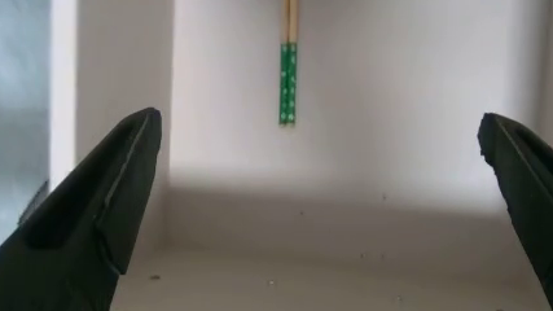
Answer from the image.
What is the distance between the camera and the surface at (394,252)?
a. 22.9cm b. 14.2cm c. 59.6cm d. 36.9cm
d
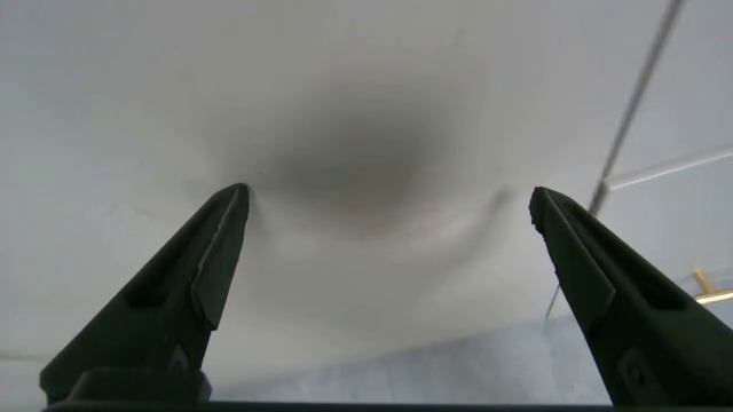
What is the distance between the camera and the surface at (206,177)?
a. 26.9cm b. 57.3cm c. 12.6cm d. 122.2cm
c
